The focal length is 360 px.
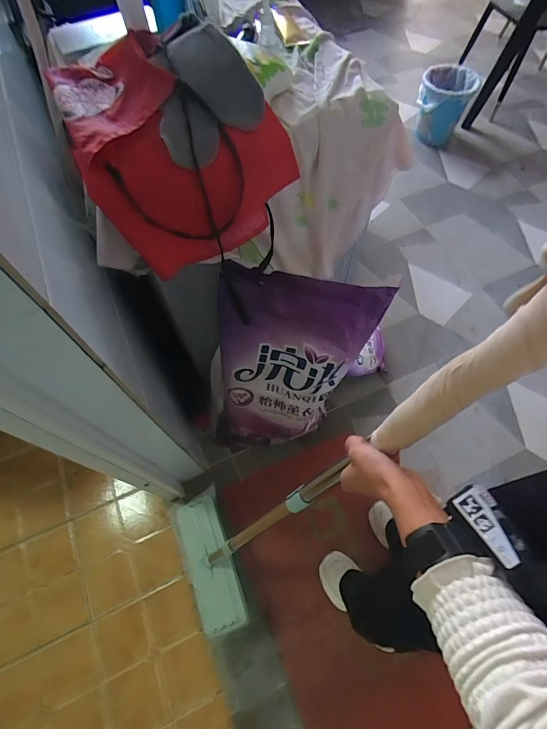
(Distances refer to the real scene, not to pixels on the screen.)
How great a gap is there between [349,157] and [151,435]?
2.350 feet

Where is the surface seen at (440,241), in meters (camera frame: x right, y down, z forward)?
(0.767, -0.565, 1.661)

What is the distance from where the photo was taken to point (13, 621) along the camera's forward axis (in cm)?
107.4

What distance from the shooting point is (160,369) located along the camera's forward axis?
100.9cm

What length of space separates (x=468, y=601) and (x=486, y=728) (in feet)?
0.234

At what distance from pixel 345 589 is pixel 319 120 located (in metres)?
1.119

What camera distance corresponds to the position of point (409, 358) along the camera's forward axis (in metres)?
1.437

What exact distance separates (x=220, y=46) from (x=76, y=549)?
1361 mm

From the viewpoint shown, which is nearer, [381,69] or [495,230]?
[495,230]

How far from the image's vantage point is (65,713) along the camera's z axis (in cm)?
97.9

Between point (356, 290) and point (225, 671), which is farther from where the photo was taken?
point (225, 671)

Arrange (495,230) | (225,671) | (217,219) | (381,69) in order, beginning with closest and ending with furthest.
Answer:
1. (217,219)
2. (225,671)
3. (495,230)
4. (381,69)

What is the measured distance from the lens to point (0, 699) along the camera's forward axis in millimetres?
1001

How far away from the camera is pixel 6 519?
1.192m

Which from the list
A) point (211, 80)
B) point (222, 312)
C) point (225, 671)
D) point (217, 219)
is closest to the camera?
point (211, 80)

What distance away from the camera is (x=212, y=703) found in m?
0.973

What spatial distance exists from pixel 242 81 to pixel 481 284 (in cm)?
138.0

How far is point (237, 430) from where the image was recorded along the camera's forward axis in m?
1.086

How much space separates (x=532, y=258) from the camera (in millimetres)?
1644

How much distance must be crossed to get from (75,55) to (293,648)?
4.843ft

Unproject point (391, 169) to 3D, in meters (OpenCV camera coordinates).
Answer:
(0.254, -0.420, 0.778)

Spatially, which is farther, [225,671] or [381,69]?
[381,69]

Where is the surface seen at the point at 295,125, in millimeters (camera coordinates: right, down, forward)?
(37, -402, 606)
